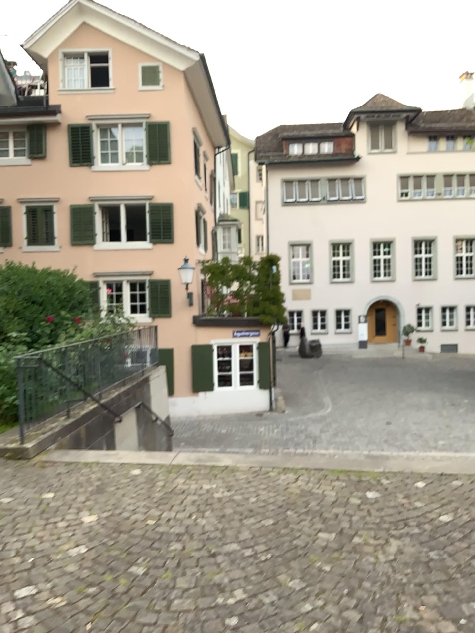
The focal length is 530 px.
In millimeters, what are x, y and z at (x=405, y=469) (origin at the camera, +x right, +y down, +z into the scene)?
(1498, 1391, 4777)

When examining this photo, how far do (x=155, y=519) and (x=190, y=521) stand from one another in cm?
25

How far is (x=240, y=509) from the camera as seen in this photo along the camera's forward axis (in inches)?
158

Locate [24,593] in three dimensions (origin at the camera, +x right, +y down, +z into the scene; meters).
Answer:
(-1.16, 1.52, 2.90)

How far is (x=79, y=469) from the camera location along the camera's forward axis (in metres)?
4.89

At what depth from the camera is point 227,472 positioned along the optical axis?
483cm

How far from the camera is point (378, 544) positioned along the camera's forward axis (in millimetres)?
3465

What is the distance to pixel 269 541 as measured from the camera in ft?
11.5

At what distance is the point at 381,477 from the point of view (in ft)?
15.2

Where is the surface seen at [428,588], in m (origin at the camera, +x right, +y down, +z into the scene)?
(1.04, 1.51, 2.93)

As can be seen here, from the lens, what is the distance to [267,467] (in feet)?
16.1

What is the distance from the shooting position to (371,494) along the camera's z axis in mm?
4262

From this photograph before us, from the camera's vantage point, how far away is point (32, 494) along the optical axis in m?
4.32

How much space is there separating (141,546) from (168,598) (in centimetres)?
61
